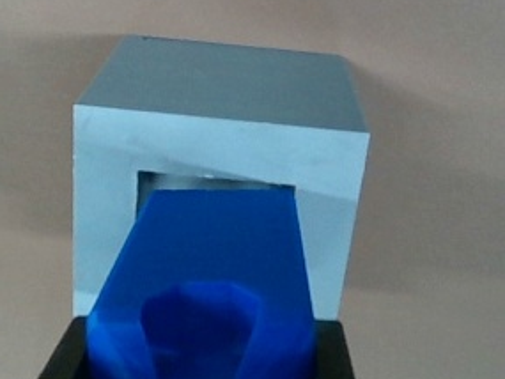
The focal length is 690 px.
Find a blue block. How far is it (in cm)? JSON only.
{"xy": [202, 317], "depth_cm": 15.4}
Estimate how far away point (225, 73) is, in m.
0.24
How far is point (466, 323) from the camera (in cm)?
32.8
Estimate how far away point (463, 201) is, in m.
0.30
